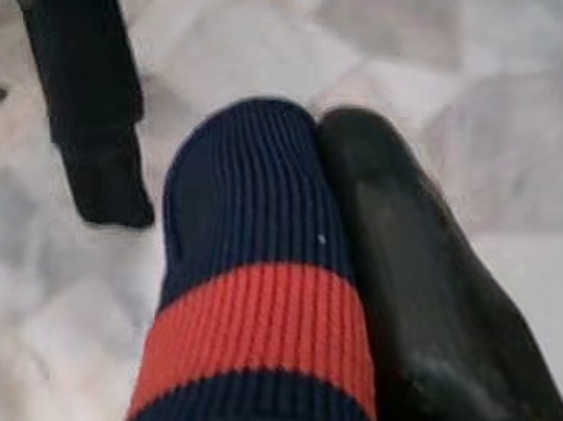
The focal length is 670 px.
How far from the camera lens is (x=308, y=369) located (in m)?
0.079

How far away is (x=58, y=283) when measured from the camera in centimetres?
95.3

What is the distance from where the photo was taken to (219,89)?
1175 millimetres

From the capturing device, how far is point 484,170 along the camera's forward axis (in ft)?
3.538

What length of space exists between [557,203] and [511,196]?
6.6 cm

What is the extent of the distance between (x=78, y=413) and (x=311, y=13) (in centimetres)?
84.0

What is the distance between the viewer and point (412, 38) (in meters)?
1.251

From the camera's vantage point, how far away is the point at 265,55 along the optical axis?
122.5cm

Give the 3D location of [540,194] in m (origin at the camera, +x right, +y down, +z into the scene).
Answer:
(0.386, -0.025, 1.054)

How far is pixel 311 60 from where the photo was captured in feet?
3.992

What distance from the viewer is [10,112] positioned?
1143mm

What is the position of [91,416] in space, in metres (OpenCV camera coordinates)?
(-0.245, 0.266, 0.852)

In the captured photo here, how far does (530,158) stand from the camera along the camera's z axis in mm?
1092

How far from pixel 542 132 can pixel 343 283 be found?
3.700ft

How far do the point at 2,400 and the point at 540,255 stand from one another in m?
0.768

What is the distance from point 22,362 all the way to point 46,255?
0.546 feet

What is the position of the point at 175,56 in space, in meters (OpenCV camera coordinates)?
(-0.196, -0.285, 1.220)
